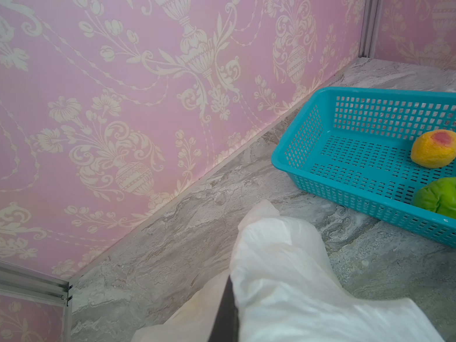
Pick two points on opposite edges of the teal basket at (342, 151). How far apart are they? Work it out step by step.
Physical span ≈ 26.6 cm
Edge pixels: (395, 225), (402, 90)
Span in pixels = √((402 - 395)² + (225 - 90)²) = 135 px
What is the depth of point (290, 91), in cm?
65.7
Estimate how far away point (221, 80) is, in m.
0.51
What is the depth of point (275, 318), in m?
0.07
